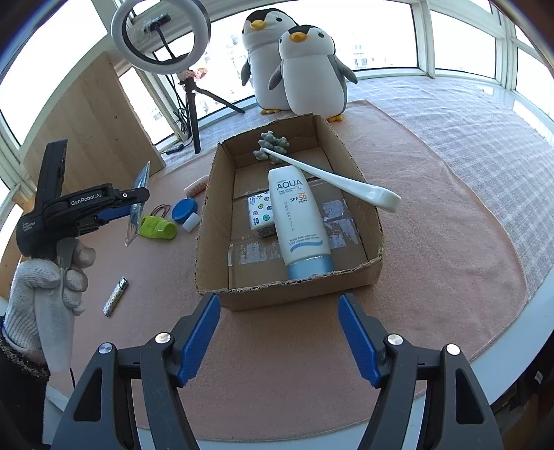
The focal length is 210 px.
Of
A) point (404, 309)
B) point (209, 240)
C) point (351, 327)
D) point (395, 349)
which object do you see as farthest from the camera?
point (209, 240)

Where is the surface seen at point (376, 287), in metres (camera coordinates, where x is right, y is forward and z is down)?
(0.098, 0.195, 0.047)

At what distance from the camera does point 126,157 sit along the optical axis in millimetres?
447

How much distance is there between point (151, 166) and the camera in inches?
19.12

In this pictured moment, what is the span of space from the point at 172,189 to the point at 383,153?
0.412 m

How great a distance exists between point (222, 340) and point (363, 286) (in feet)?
0.526

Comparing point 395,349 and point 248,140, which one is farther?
point 248,140

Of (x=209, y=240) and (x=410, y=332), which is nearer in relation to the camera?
(x=410, y=332)

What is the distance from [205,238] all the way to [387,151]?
11.74 inches

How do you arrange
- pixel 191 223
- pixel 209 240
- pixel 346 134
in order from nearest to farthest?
pixel 209 240 < pixel 191 223 < pixel 346 134

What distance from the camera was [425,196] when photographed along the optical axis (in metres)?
0.229

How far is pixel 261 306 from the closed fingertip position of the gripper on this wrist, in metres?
0.084

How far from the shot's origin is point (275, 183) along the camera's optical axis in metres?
0.228

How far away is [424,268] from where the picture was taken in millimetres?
187

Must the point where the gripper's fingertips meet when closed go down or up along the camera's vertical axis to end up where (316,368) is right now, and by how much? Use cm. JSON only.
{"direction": "down", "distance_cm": 8.3}

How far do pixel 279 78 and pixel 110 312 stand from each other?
0.558 meters

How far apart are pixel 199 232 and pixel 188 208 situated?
0.474 feet

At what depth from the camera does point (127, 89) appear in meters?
0.388

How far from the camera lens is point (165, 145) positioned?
569 millimetres

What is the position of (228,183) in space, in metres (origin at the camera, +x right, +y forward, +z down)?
(-0.076, 0.315, -0.087)

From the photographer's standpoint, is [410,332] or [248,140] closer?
[410,332]

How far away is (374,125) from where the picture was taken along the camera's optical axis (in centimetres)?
33.8

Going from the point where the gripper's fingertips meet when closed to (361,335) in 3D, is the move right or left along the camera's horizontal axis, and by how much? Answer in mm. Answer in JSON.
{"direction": "right", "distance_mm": 33}

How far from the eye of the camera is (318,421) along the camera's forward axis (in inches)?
5.51

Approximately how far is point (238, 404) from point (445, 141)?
50.5 cm

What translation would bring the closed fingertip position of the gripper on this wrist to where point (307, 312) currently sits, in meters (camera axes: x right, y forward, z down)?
(0.029, 0.074, 0.035)

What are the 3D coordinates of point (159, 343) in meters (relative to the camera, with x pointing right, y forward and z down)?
(-0.046, 0.067, 0.040)
